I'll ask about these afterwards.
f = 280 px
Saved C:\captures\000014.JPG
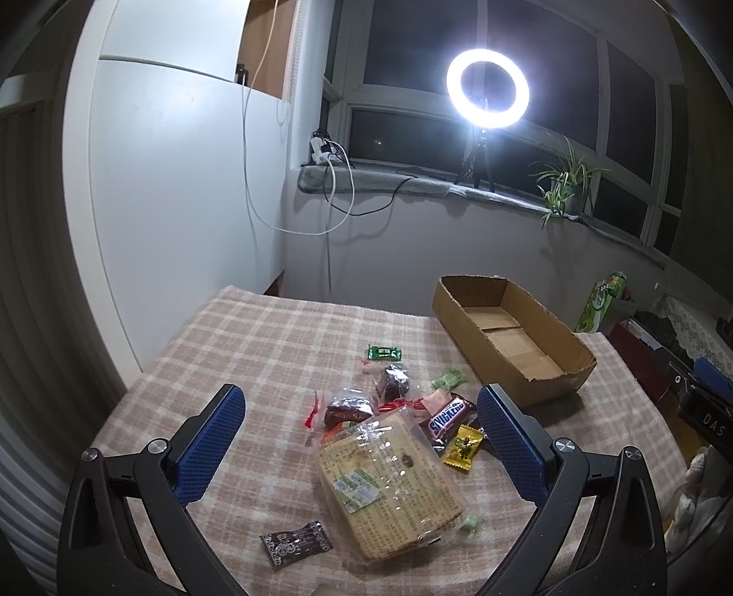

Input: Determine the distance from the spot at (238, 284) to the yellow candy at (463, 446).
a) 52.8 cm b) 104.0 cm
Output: a)
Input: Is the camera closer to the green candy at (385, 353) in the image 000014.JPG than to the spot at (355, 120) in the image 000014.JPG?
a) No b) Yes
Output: b)
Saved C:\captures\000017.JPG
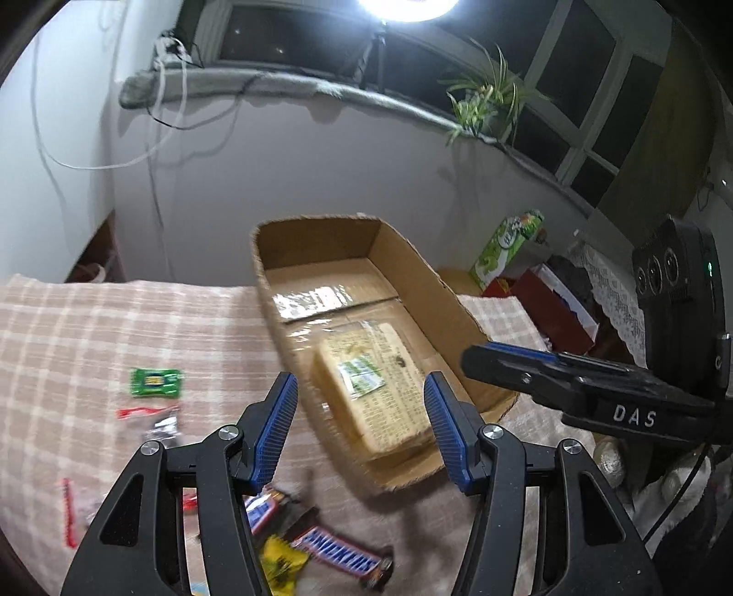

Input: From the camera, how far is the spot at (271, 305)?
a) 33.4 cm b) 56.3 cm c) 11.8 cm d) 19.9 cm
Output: d)
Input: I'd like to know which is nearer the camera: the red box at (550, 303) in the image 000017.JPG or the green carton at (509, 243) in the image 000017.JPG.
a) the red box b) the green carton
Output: a)
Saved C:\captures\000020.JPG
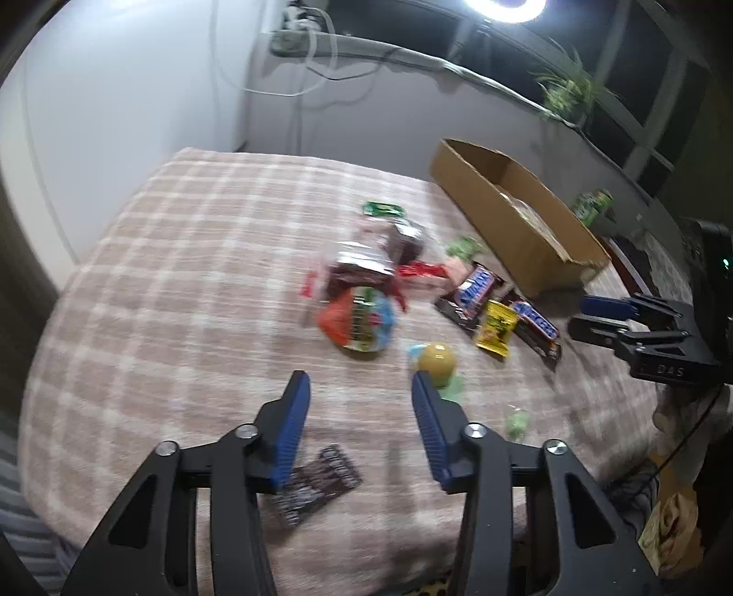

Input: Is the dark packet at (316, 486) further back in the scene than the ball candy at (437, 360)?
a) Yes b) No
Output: b)
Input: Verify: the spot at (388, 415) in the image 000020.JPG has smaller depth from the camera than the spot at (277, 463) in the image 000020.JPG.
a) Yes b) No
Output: b)
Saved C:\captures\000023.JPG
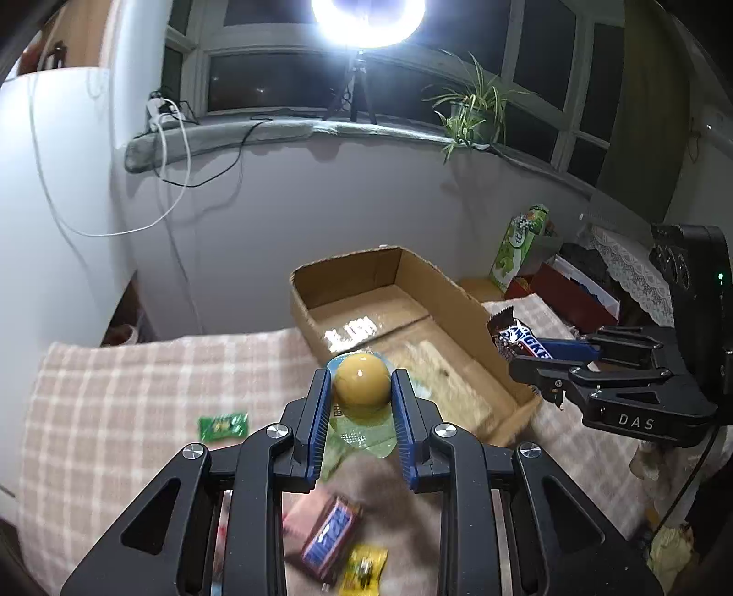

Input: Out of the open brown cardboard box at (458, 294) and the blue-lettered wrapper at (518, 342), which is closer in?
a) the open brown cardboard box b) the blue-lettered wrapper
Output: b)
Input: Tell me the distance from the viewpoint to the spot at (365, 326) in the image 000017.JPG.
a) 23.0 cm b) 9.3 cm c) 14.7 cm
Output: a)
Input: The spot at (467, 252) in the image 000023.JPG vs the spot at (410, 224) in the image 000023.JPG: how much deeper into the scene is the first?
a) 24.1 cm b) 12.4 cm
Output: b)
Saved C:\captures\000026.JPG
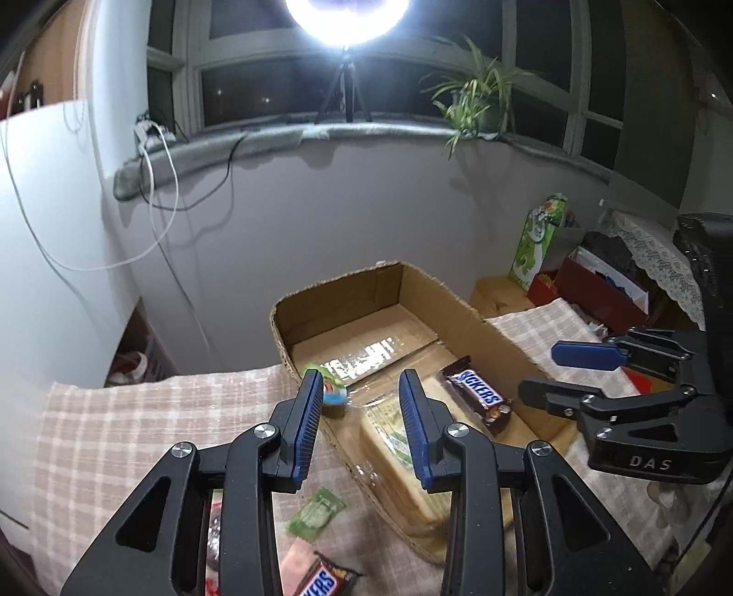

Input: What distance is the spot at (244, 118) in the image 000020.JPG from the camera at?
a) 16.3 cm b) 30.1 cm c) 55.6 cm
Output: c)
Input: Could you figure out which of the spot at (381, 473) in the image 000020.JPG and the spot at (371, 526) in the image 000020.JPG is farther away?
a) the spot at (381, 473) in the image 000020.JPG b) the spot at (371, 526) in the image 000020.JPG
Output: a)
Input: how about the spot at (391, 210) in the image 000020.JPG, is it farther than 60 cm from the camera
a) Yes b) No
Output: b)
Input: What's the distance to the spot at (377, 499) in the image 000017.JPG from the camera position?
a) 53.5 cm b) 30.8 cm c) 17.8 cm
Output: c)
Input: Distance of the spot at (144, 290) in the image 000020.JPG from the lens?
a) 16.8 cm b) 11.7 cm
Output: a)
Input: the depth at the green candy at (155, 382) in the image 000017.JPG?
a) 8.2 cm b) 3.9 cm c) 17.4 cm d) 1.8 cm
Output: c)
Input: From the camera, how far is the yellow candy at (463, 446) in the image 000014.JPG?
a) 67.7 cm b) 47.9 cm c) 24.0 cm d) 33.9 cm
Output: c)
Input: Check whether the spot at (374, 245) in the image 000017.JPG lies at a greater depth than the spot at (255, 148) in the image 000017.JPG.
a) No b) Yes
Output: a)
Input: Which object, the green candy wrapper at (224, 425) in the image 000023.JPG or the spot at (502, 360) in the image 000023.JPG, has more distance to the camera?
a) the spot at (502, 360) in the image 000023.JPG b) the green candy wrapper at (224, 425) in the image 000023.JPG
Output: a)
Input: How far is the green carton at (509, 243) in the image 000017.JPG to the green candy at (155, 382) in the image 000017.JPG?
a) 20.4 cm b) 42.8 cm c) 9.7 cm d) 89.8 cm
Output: d)
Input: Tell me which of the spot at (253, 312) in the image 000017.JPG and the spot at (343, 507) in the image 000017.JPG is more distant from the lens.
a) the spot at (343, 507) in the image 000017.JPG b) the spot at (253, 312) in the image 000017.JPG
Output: b)
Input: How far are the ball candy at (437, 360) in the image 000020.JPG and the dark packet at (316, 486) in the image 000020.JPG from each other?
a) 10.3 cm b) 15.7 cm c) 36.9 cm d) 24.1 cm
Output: a)
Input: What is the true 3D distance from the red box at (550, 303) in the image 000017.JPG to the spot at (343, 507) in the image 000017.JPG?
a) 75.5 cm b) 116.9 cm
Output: a)
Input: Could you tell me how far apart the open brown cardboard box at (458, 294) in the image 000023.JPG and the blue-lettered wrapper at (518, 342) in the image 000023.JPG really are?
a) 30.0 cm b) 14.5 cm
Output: b)
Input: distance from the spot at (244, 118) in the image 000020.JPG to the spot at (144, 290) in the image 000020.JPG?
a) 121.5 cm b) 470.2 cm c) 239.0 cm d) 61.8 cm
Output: d)
